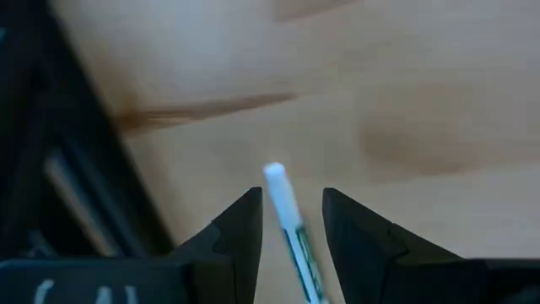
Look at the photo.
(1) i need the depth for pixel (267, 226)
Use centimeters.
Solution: ~14.7 centimeters.
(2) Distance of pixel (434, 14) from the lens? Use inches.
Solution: ~3.5 inches.
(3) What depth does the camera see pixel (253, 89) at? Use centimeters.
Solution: ~11.1 centimeters.
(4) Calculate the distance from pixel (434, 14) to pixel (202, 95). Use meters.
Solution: ~0.090 meters.
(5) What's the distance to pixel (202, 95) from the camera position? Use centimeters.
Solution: ~11.6 centimeters.
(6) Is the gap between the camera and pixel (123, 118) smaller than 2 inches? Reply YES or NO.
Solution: NO.
